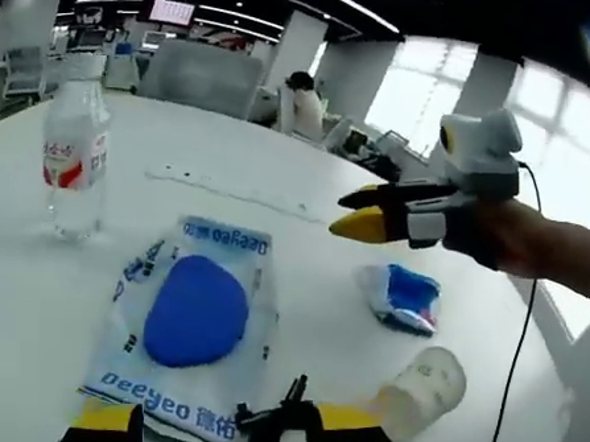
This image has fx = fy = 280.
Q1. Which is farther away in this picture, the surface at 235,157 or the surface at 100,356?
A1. surface at 235,157

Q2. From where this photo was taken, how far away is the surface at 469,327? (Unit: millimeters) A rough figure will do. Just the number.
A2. 404

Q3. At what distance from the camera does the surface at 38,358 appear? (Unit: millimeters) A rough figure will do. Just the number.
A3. 119

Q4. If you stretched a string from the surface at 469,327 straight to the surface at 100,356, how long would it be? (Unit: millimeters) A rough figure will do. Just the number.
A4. 530

